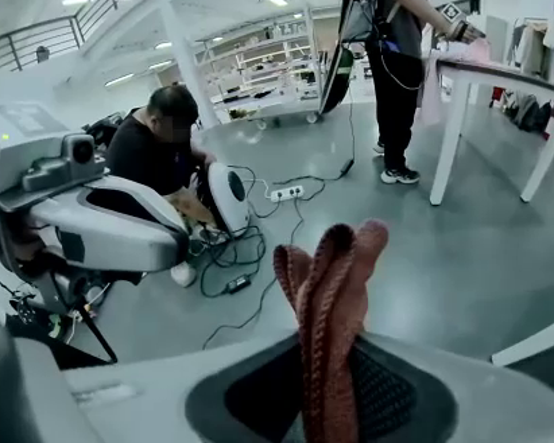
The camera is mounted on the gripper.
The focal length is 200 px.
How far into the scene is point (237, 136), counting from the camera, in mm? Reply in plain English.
In this image, the depth of point (237, 136) is roughly 2725 millimetres.
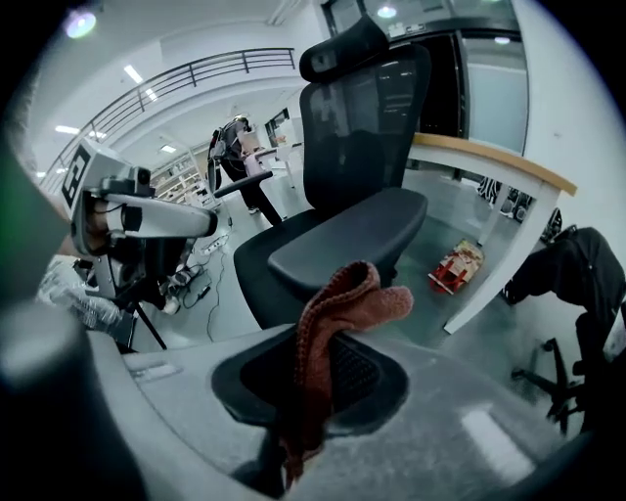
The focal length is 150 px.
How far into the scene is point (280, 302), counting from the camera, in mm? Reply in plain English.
In this image, the depth of point (280, 302) is roughly 367 millimetres.
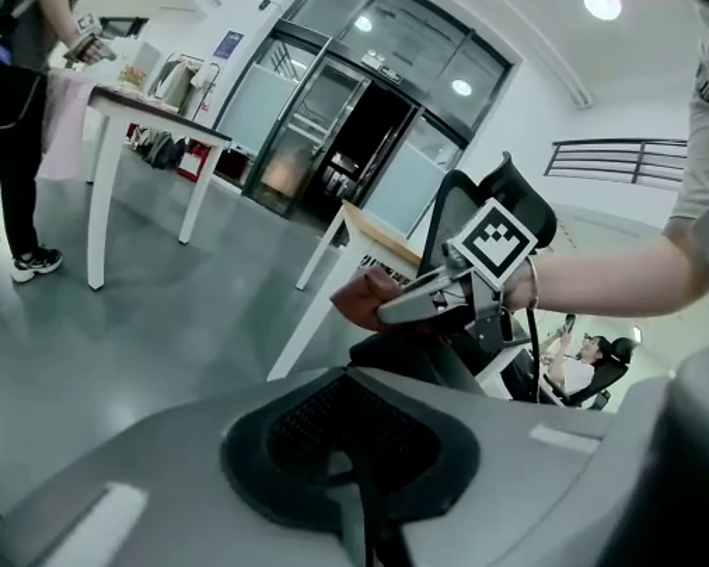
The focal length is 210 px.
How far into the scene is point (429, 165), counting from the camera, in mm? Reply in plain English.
In this image, the depth of point (429, 165) is roughly 2841 millimetres.
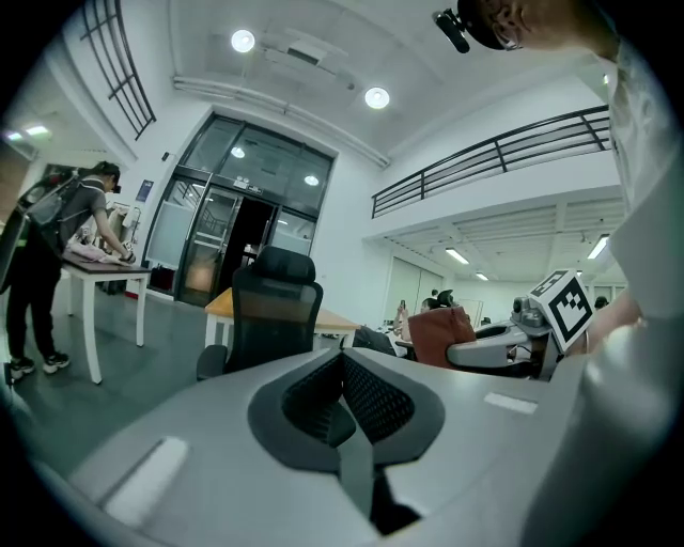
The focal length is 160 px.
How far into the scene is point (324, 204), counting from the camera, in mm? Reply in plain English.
In this image, the depth of point (324, 204) is roughly 3516 millimetres.
